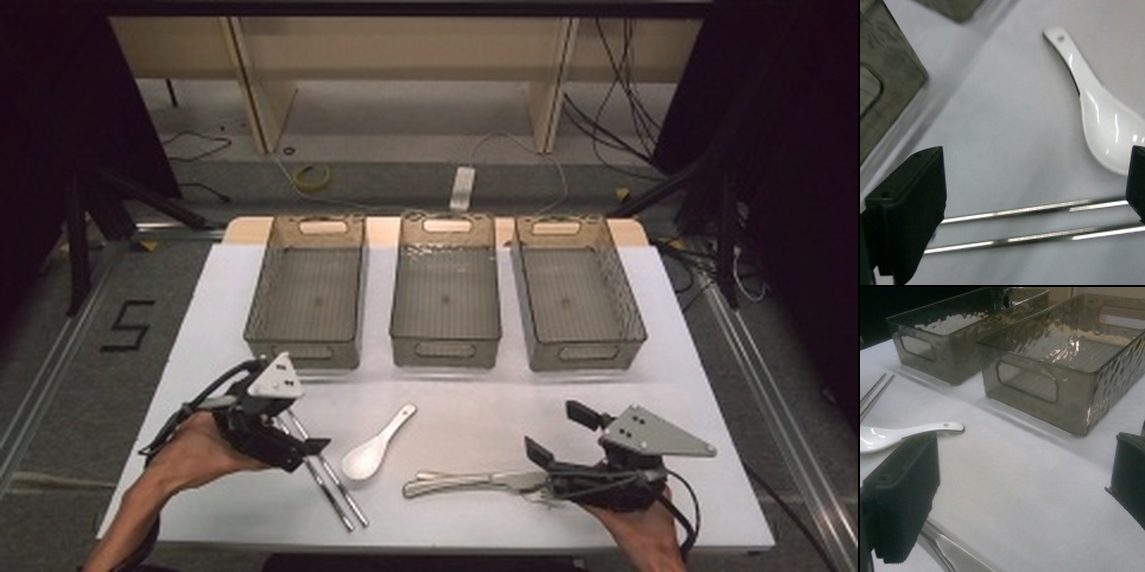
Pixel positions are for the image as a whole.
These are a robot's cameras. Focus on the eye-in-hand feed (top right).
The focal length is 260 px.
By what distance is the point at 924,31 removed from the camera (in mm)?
225

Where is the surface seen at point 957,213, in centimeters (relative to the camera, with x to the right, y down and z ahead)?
(-2.9, 4.7, 17.1)

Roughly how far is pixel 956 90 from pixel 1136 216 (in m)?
0.15

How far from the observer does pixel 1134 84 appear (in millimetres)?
186

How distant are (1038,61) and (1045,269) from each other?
0.15 meters

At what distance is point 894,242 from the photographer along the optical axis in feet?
0.22

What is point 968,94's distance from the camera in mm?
200

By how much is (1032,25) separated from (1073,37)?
35mm

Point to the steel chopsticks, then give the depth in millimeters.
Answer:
(1074,207), 164 millimeters

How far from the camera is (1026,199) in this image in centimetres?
16.9

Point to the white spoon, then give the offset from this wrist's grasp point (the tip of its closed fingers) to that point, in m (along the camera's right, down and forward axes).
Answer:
[1106,121], offset (0.058, -0.022, 0.067)

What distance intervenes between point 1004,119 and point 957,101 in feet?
0.13

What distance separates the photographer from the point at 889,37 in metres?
0.15

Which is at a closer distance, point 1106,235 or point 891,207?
point 891,207

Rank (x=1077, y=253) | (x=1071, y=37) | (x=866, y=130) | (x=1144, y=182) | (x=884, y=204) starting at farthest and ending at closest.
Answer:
(x=1071, y=37)
(x=866, y=130)
(x=1077, y=253)
(x=1144, y=182)
(x=884, y=204)

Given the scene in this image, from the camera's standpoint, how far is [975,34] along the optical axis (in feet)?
0.71

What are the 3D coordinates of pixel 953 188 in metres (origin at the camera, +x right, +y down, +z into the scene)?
(-0.033, 0.031, 0.177)

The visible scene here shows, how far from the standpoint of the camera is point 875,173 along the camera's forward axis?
18.7 cm

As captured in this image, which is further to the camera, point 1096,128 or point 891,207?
point 1096,128
